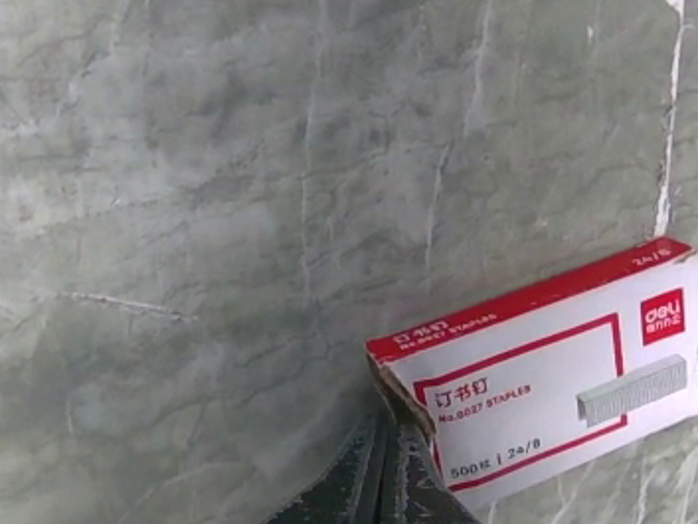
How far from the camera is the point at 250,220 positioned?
132 millimetres

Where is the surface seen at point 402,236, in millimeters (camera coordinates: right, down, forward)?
(10, -4, 141)

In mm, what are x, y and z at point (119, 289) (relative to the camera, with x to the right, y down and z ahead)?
(-37, 5, 130)

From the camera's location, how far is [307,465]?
0.150m

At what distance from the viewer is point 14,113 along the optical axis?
4.66 inches

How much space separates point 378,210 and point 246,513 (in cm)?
6.4

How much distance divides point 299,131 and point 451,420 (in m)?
0.059

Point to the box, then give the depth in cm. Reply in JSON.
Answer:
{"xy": [554, 368], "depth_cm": 14.6}

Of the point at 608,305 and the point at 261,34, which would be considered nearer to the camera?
the point at 261,34

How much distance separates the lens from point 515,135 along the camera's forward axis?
0.141 metres

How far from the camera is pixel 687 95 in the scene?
14.9 cm

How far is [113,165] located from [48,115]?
0.44 inches

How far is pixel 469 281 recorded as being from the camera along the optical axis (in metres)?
0.148

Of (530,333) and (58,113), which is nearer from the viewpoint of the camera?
(58,113)

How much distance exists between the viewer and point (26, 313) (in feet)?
0.416

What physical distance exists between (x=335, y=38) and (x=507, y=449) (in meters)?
0.082

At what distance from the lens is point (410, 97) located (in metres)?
0.134
